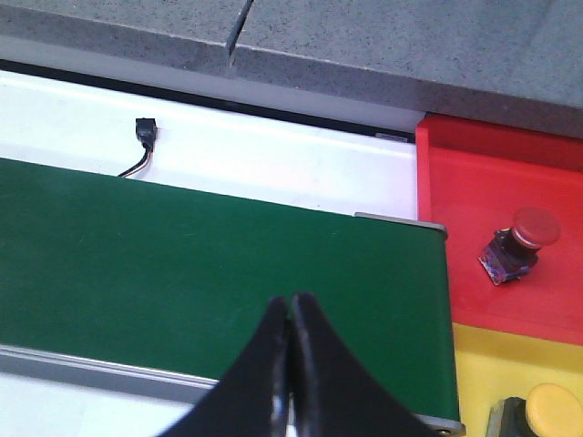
<question>Determine how far the end effector tips are from the yellow tray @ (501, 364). Reply in plain English.</question>
<answer>It's 330 mm.</answer>
